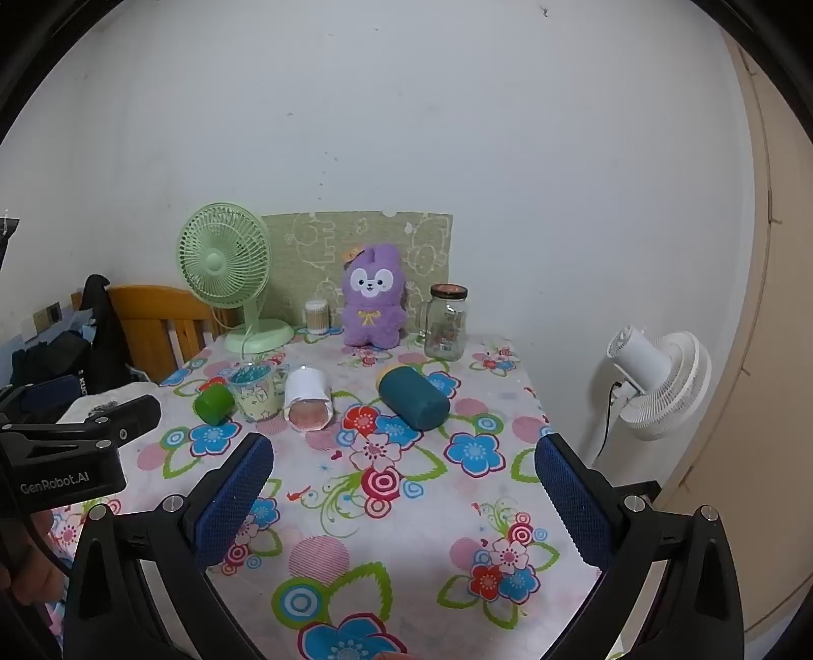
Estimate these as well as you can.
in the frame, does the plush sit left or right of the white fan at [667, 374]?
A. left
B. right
A.

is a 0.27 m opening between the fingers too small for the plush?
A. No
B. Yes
A.

